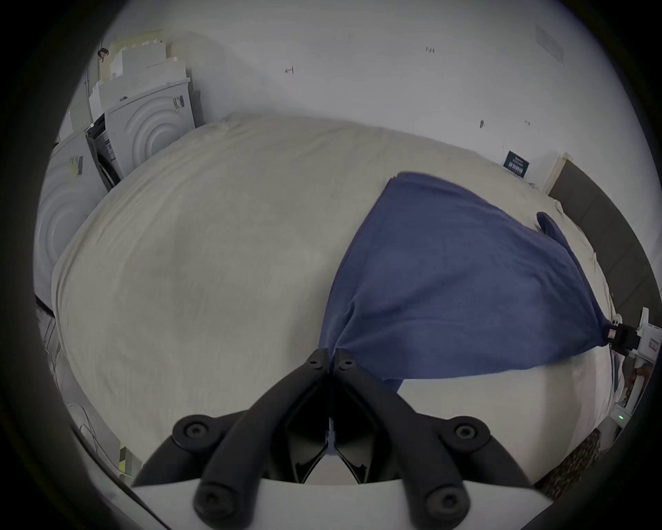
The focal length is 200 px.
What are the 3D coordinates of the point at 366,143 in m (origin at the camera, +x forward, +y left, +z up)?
(0.490, -0.102, 0.354)

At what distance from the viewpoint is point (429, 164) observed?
44.4 cm

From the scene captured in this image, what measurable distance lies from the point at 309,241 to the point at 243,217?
0.11 meters

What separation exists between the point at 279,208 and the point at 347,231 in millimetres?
107

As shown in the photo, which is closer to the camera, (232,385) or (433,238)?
(232,385)

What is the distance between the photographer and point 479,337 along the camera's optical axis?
16.5 centimetres

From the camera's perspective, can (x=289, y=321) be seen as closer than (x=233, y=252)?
Yes

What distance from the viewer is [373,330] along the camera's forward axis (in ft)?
0.54

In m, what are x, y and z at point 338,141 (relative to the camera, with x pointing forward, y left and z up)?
(0.480, -0.019, 0.351)

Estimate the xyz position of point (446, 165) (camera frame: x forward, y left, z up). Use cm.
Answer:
(46.8, -34.4, 30.0)

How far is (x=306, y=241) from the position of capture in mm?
236

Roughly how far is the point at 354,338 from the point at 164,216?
36.5 centimetres

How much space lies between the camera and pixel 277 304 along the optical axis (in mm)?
184

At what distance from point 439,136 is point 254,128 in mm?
851

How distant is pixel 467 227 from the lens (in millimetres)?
261

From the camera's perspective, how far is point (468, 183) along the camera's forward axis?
408 mm

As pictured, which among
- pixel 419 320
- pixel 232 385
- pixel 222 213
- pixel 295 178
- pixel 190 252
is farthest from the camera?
pixel 295 178

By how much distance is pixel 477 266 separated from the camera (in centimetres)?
21.9

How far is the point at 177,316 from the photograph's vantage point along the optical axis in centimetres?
16.4

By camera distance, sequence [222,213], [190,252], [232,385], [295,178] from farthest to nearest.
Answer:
[295,178]
[222,213]
[190,252]
[232,385]

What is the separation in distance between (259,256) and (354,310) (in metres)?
0.12

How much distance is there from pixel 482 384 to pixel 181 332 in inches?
12.51
